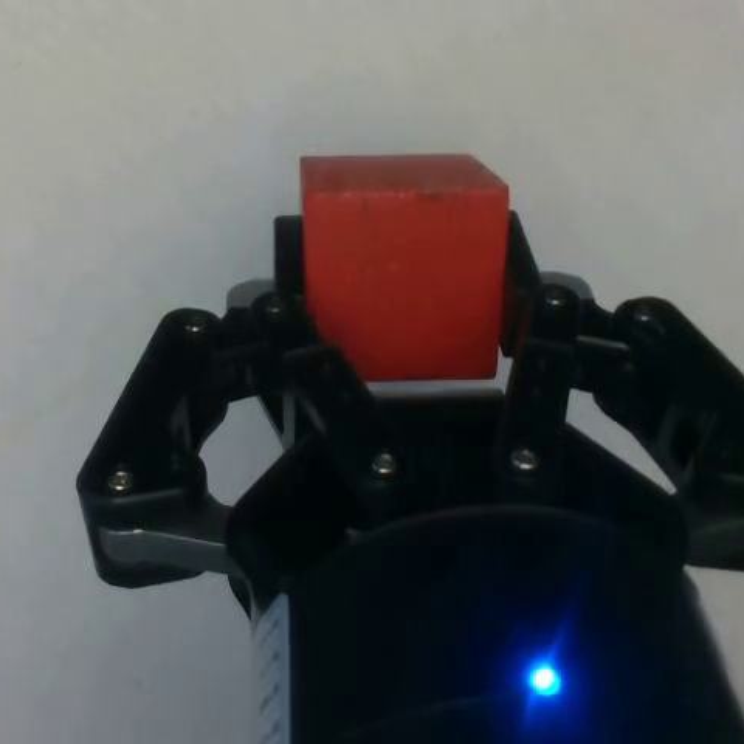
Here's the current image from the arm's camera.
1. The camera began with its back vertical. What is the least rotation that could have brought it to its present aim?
70 degrees
